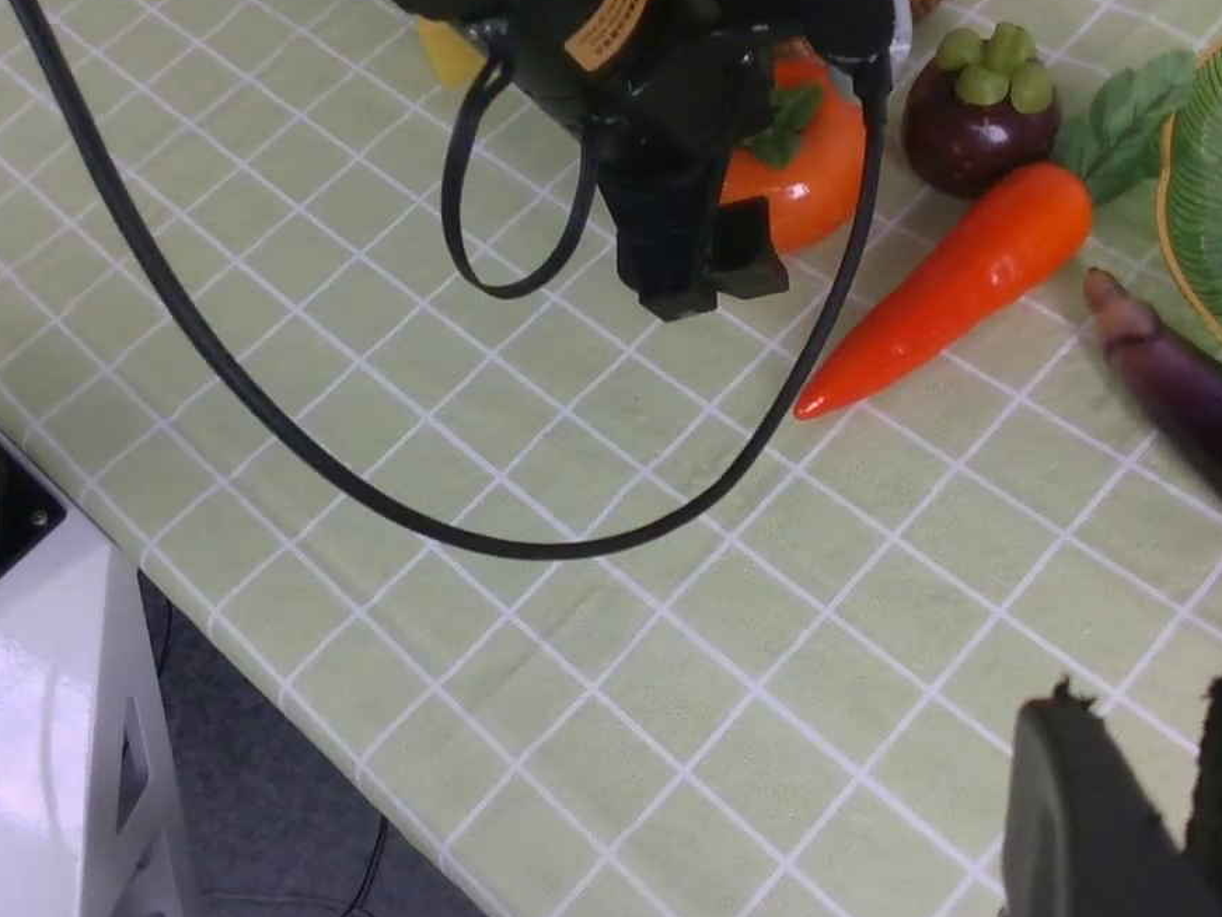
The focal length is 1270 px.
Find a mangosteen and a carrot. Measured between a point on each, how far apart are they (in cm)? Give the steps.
Mangosteen: at (971, 131), depth ≈ 51.6 cm
Carrot: at (943, 286), depth ≈ 49.8 cm
Difference in the image plane ≈ 6.7 cm
Depth difference = 51.6 - 49.8 = 1.8 cm
Straight-line distance = sqrt(difference in the image plane^2 + depth difference^2) = sqrt(6.7^2 + 1.8^2) = 6.9 cm
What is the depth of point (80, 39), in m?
0.73
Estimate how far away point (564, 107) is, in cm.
37.9
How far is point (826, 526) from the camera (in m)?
0.49
